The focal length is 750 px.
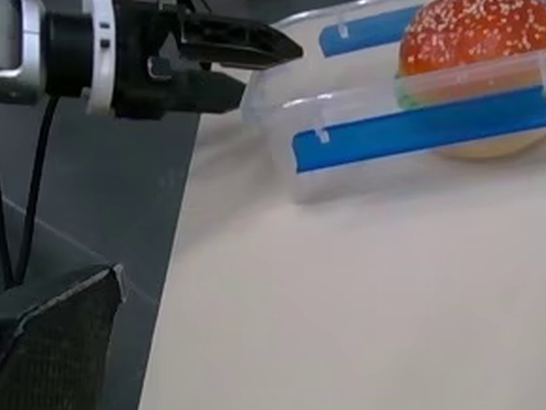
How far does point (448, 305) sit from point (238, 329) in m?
0.10

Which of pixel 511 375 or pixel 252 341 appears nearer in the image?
pixel 511 375

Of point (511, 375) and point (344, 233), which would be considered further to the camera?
point (344, 233)

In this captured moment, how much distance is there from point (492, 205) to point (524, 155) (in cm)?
3.8

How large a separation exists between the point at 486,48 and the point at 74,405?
0.32 metres

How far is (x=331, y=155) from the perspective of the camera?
382 mm

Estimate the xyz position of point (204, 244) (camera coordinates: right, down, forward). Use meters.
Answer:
(-0.037, 0.022, 0.417)

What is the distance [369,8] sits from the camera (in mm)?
482

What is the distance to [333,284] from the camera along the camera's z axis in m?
0.35

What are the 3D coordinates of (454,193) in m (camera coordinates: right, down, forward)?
(0.094, -0.006, 0.383)

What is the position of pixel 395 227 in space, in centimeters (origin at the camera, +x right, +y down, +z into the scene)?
(6.2, 1.1, 37.5)

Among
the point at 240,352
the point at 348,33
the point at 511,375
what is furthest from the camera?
the point at 348,33

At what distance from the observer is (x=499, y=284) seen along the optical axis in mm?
315

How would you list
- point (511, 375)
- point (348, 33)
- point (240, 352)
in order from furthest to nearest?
point (348, 33) → point (240, 352) → point (511, 375)

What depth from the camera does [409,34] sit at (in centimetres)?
39.9

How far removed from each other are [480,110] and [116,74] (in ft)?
0.64

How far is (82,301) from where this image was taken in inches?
3.34

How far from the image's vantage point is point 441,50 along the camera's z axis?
0.38 metres

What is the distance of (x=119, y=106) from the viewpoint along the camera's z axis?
42.3cm

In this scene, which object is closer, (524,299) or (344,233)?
(524,299)

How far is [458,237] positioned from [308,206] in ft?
0.31

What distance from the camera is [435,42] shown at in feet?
1.25

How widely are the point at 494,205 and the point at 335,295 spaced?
9.3cm
